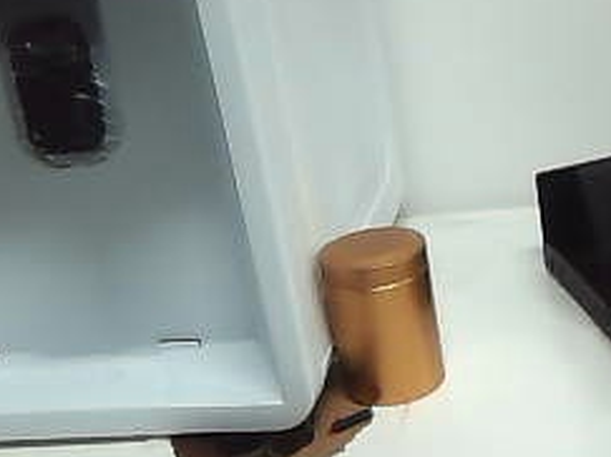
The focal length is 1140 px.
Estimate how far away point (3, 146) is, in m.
0.472
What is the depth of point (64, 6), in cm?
40.7
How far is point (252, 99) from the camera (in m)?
0.406
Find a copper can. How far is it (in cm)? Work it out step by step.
Pixel: (373, 269)
Edge pixels: (368, 229), (394, 403)
Span in the image = sqrt((394 - 368)^2 + (403 - 229)^2) = 176 px
Physical span: about 7.3 cm
Depth = focal length * physical span / span in the image = 1140 * 7.3 / 176 = 47.3 cm
